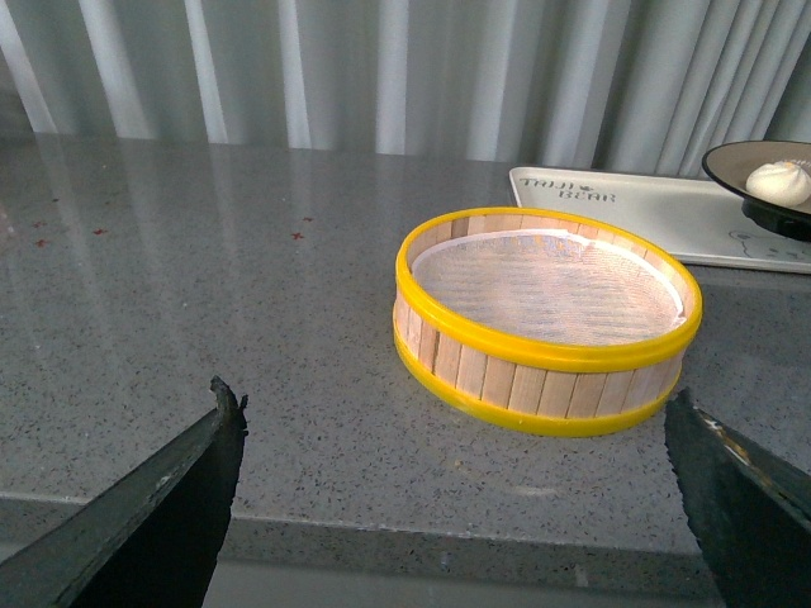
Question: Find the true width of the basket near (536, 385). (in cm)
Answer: 18 centimeters

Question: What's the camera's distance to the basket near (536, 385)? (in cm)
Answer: 30 centimeters

